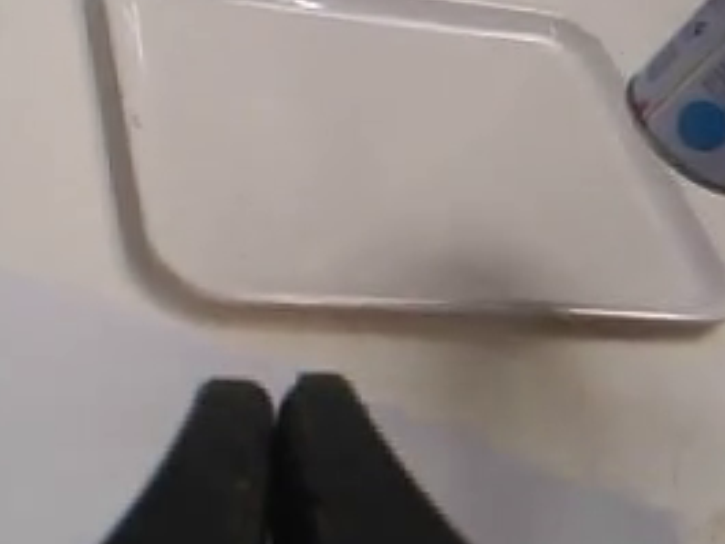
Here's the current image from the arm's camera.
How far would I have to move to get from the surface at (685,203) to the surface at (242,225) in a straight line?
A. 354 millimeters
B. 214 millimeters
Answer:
B
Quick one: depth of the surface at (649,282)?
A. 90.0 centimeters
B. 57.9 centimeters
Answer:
B
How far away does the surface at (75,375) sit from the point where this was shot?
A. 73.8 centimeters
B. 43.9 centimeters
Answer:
B
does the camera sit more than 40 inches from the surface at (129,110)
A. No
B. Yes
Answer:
A
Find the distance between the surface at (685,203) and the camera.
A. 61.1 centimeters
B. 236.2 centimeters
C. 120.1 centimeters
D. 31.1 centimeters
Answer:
A
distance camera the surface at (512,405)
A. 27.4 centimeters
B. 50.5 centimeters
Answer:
B
